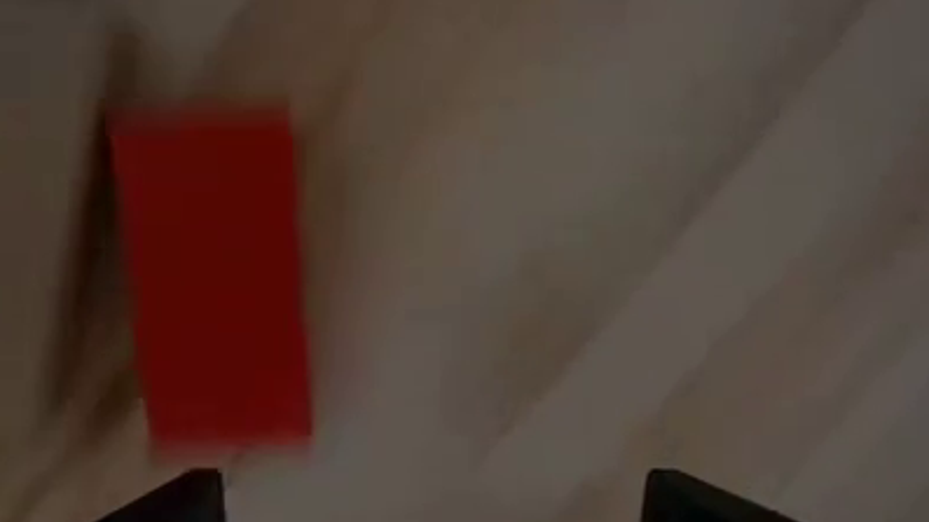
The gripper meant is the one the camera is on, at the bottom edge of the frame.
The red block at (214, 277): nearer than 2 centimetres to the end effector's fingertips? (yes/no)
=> No
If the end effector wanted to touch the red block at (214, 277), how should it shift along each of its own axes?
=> 3.8 centimetres to the left / 2.7 centimetres up / 3.3 centimetres forward
